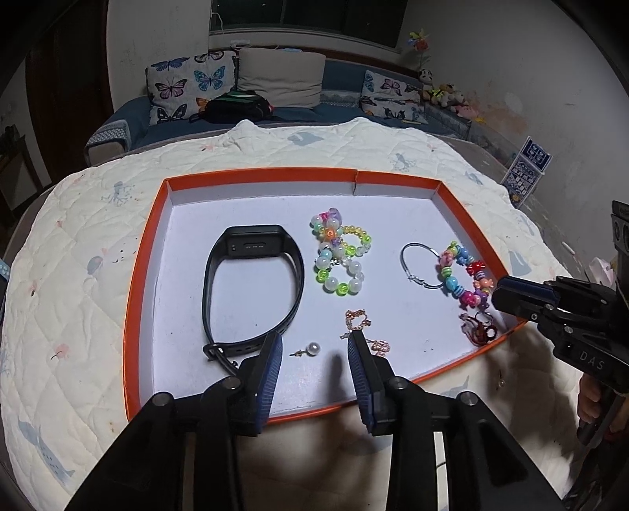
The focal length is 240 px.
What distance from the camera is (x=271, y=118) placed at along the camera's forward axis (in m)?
1.176

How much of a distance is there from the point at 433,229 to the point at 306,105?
1.628m

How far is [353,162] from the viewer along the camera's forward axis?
0.937ft

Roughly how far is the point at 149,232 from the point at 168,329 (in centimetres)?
7.1

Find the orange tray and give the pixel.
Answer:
(137, 275)

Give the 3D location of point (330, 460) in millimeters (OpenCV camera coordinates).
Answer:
(9, 105, 106)

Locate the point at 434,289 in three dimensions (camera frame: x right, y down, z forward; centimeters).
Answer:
(10.2, 1.4, 18.7)

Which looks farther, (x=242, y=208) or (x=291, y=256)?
(x=242, y=208)

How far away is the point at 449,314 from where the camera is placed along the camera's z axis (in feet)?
0.577

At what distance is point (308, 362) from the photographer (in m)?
0.139

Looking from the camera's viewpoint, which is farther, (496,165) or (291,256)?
(496,165)

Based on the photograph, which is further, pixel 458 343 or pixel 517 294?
pixel 458 343

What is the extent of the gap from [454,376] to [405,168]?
10.79 inches

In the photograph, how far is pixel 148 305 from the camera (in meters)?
0.130

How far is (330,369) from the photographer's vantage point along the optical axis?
0.139 meters

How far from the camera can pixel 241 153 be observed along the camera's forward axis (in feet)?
0.873

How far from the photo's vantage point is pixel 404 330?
161 millimetres

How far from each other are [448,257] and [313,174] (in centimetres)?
14.7
